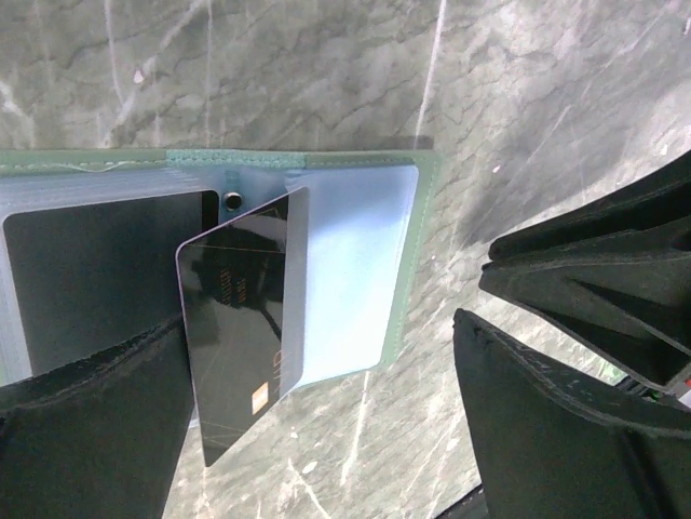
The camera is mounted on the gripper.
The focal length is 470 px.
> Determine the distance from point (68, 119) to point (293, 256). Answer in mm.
About 73mm apart.
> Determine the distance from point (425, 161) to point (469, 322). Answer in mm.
About 81mm apart.
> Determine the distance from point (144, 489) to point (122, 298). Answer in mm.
About 54mm apart.
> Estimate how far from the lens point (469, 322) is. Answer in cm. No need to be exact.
That's 13cm.
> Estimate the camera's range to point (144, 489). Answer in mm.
Close to 105mm.
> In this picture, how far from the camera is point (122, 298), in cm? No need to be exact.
About 14cm.
